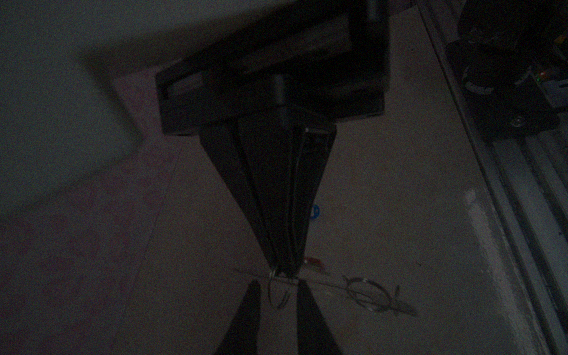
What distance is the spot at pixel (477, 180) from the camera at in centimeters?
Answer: approximately 26.8 centimetres
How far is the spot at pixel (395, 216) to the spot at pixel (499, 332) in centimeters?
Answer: approximately 14.2 centimetres
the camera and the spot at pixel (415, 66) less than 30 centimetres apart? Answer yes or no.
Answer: no
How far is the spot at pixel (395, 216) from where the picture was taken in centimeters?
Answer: approximately 29.6 centimetres
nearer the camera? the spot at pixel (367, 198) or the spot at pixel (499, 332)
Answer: the spot at pixel (499, 332)
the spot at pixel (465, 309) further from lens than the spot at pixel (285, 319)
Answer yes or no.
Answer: no
